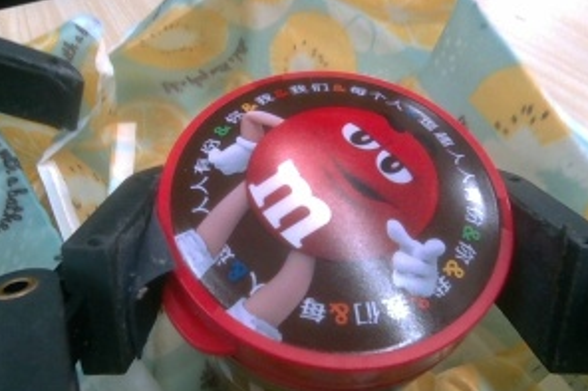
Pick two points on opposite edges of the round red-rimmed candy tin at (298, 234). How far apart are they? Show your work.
Actual size: about 5.7 cm
Endpoints: (167, 234), (511, 234)
Size in pixels = 511 - 167 = 344 px
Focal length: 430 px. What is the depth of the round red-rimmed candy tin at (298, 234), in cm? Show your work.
Distance = focal length * actual size / size in pixels = 430 * 5.7 / 344 = 7.1 cm
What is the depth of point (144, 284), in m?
0.065
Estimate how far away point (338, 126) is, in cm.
7.9
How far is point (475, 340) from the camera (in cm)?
14.2
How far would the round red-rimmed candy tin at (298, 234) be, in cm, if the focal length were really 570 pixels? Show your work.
Distance = focal length * actual size / size in pixels = 570 * 5.7 / 344 = 9.4 cm
